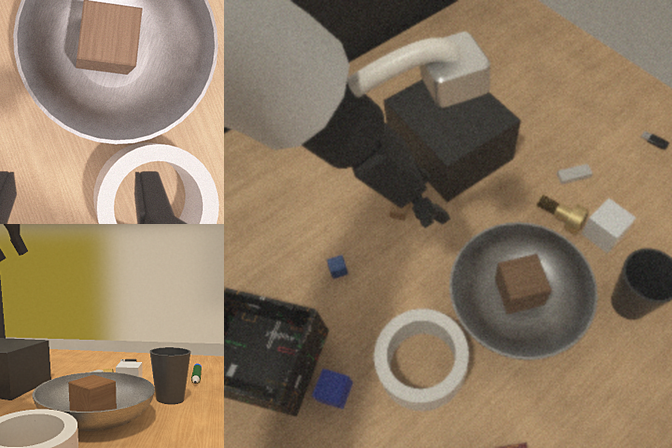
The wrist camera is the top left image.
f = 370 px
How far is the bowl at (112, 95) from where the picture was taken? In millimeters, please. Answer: 354
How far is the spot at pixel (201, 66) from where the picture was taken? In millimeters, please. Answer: 336
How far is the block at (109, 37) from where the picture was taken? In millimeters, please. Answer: 305
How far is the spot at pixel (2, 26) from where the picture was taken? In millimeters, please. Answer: 350
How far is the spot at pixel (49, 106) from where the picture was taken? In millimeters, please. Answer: 318
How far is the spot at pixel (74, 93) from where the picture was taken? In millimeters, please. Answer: 345
